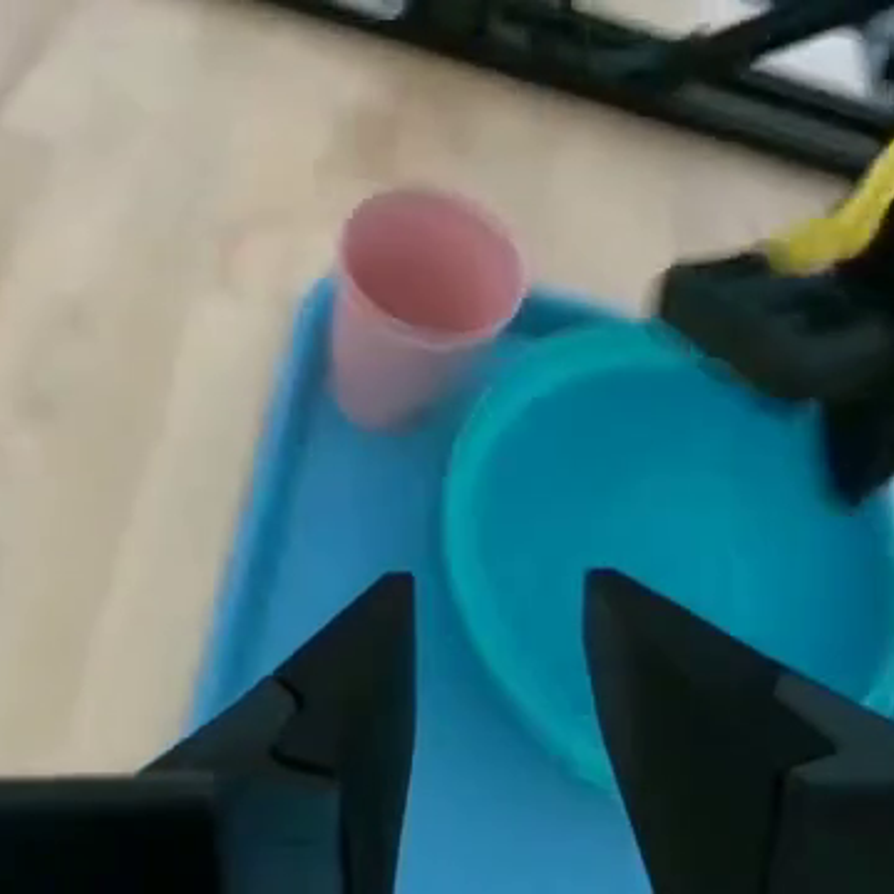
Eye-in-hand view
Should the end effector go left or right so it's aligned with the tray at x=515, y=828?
In the photo, the tray at x=515, y=828 is found to the right of the gripper.
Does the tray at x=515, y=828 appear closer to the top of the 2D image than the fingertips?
No.
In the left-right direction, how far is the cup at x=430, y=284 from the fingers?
I need to move sideways to line up with the cup at x=430, y=284, and the move is 6 mm to the left.
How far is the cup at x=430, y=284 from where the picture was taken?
The depth of the cup at x=430, y=284 is 382 mm.
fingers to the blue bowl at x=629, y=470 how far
The blue bowl at x=629, y=470 lies roughly 343 mm from the fingertips.
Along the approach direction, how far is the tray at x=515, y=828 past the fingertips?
Along the gripper's pointing direction, the tray at x=515, y=828 lies ahead of the fingertips by 186 mm.
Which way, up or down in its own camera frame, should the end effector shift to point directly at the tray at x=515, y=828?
In the wrist camera image, pointing straight at the tray at x=515, y=828 requires the gripper to move down.
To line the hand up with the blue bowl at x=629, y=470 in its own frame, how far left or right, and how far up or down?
The sideways and vertical offset from the gripper's axis to the blue bowl at x=629, y=470 is 103 mm to the right and 102 mm down.
